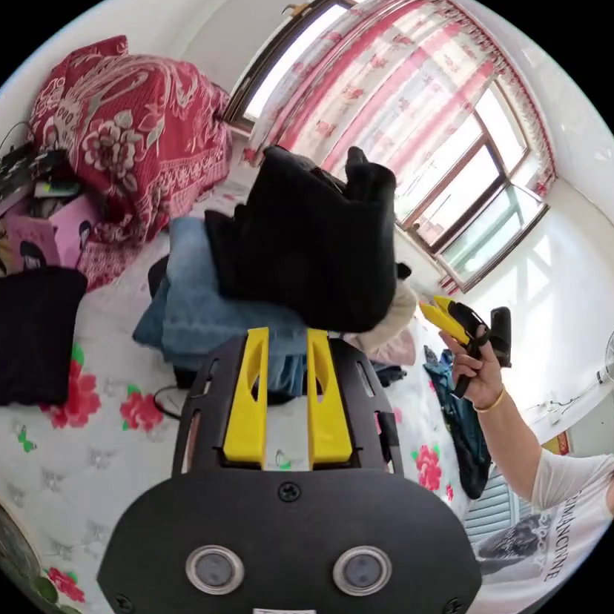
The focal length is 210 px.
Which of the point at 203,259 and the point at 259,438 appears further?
the point at 203,259

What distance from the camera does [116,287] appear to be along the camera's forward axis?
0.366 metres

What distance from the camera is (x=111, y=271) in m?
0.374

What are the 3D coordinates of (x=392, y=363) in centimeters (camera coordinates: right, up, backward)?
(25.3, -16.0, -56.6)

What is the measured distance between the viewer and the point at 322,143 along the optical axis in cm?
106.5

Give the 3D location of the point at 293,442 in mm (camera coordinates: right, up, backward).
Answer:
(-25, -279, -373)

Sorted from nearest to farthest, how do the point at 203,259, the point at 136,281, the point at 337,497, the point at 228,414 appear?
the point at 337,497 → the point at 228,414 → the point at 203,259 → the point at 136,281

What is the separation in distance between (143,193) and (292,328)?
45.6cm

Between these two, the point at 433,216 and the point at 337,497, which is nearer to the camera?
the point at 337,497

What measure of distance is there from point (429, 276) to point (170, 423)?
8.097 feet

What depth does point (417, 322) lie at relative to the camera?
1.411 meters

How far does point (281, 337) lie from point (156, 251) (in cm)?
51.6

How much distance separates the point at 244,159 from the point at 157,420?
1327 millimetres

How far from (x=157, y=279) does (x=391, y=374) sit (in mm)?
709

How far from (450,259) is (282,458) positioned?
248.5 cm

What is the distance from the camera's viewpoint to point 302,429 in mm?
402

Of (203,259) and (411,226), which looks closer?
(203,259)

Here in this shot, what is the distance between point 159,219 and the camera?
486mm

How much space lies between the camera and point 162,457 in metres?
0.222

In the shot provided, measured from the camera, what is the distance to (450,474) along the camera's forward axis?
542 millimetres

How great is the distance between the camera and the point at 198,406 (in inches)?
2.64

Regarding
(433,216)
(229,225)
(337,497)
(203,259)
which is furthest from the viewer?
(433,216)

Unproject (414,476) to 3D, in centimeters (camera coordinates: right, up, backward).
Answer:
(35.3, -51.7, -46.5)
